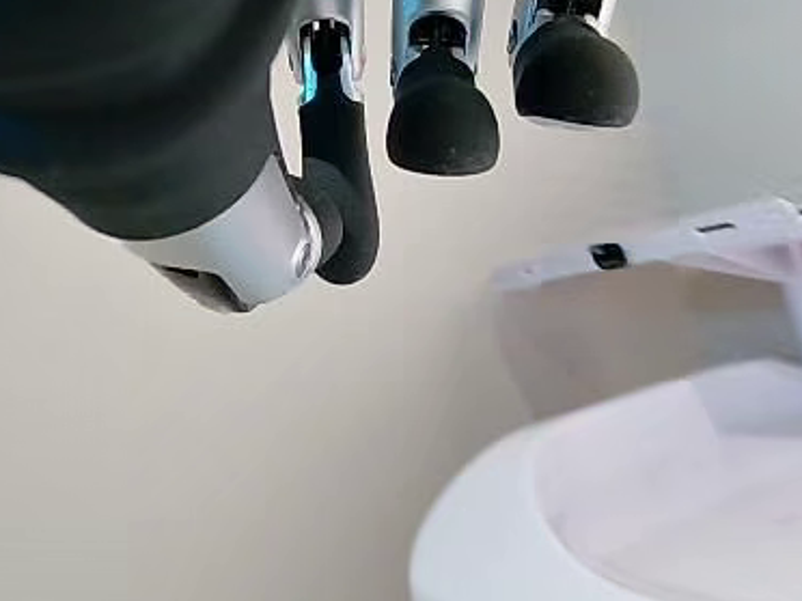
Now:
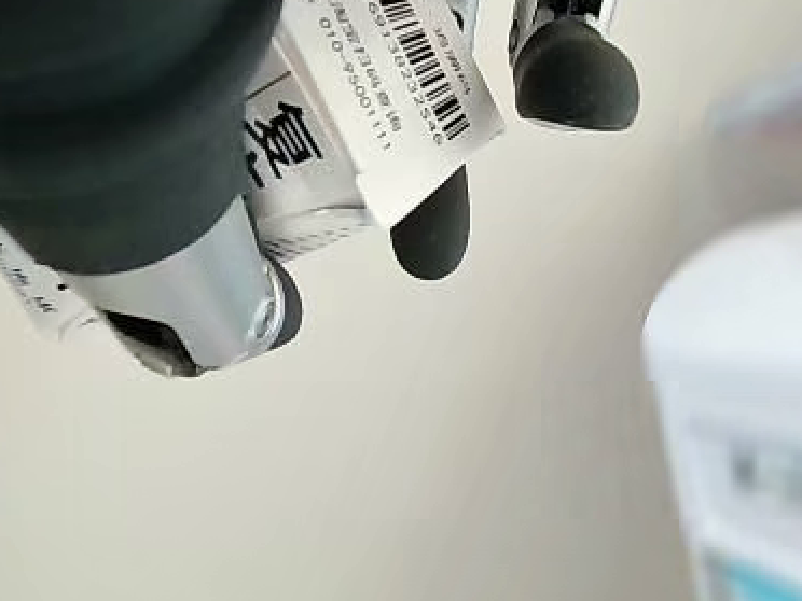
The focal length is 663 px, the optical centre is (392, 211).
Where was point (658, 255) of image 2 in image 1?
[445, 420]
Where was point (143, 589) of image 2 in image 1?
out of view
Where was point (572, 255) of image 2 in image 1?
[360, 428]
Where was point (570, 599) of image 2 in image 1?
out of view
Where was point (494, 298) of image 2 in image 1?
[278, 484]
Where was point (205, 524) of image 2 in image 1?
out of view
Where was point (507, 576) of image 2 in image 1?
out of view
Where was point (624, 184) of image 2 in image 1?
[412, 351]
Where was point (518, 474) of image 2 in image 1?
out of view
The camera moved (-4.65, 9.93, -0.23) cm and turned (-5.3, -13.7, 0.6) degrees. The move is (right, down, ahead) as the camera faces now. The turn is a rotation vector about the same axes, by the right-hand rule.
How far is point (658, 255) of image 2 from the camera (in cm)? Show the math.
In image 1: (445, 420)
Lens distortion: small
Corrected for the turn = (445, 420) rotated by (5.3, 13.7, -0.6) degrees = (609, 361)
Shift in y = 361 - 255 = 106 px
Pixels from centre = 361 - 211 = 150 px
Depth = (focal length * move down - pixels from centre * move ahead) / shift = (663 * 9.93 - 150 * (-0.23)) / 106 = (6583.59 - (-34.5)) / 106 = 6618.09 / 106 = 62.4 cm
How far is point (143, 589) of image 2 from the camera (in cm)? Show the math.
In image 1: out of view, so can't triangulate
Depth: about 50.9 cm
